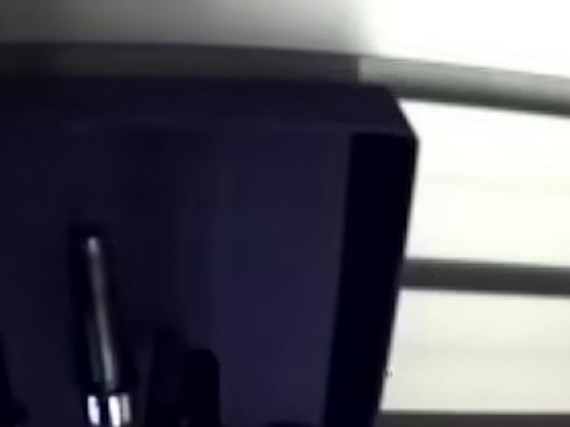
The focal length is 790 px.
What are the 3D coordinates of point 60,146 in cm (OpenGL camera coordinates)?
(-5.0, 1.5, -17.0)

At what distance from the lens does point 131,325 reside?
7.49 inches

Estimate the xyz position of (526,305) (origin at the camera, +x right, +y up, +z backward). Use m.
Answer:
(0.065, -0.024, -0.203)

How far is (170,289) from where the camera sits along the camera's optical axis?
0.186m

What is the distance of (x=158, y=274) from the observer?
0.606ft

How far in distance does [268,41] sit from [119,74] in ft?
0.111

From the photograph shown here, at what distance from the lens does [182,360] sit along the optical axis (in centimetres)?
16.5

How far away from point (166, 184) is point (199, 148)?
0.039 feet

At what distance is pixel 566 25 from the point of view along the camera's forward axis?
169mm

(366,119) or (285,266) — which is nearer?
(366,119)

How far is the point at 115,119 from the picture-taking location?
0.147m

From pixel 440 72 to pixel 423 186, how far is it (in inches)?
1.09

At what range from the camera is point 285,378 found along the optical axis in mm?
200

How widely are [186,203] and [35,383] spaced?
6.8 centimetres

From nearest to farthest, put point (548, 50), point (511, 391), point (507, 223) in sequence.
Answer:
1. point (548, 50)
2. point (507, 223)
3. point (511, 391)

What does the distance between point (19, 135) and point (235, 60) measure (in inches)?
2.02

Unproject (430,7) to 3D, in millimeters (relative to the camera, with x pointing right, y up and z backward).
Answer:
(32, 45, -166)

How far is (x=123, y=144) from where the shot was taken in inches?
6.70

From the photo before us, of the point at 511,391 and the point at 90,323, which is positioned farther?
the point at 511,391

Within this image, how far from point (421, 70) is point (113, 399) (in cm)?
10.8

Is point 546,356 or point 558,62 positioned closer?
point 558,62

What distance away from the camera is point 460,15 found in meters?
0.167

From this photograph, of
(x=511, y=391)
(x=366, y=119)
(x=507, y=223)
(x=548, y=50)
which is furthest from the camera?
(x=511, y=391)
